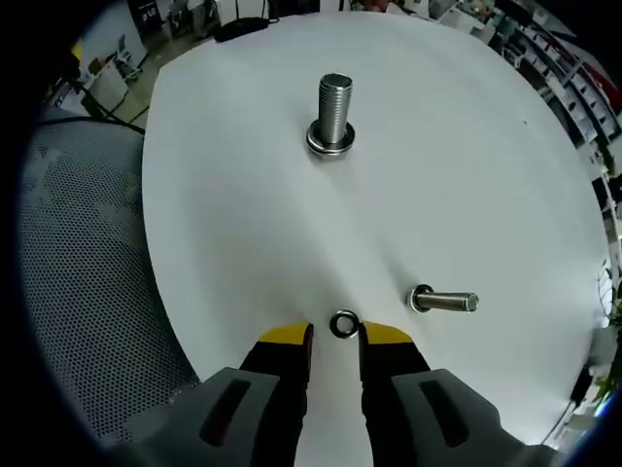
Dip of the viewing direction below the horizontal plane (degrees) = 75
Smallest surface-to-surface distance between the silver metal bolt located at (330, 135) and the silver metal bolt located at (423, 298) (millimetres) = 105
